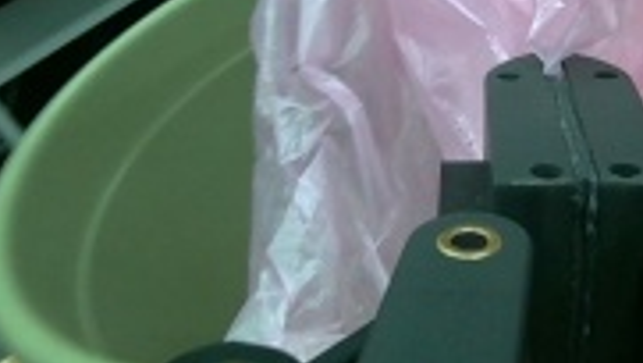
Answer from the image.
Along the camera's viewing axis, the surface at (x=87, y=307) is 0.236 m out.
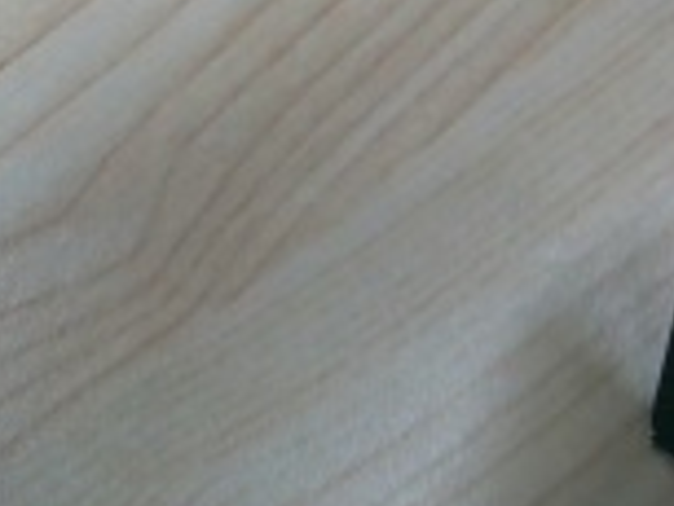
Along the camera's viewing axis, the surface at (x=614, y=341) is 0.110 m out.
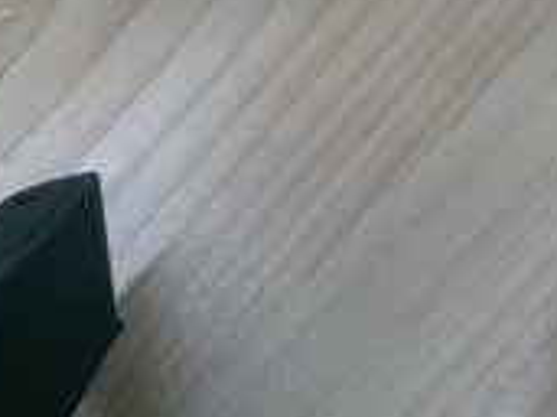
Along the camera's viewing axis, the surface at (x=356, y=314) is 0.103 m out.
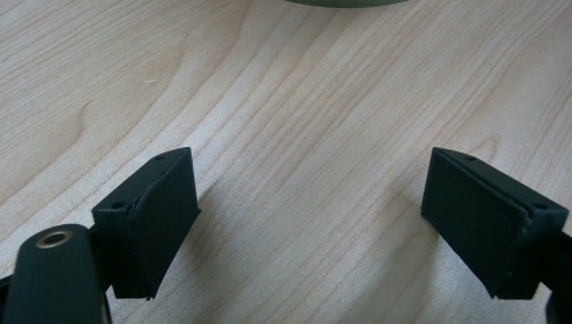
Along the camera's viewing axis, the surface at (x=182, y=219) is 0.083 m out.
